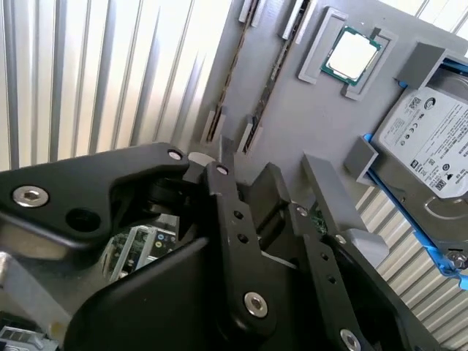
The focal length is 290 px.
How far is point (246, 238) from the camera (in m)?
0.08
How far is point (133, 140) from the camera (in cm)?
30.1
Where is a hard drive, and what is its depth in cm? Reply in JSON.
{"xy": [420, 140], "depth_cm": 22.9}
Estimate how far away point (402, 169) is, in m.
0.24
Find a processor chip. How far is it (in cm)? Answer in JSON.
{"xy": [353, 51], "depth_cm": 23.9}
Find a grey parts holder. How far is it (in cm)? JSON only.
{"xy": [333, 21], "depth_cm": 22.9}
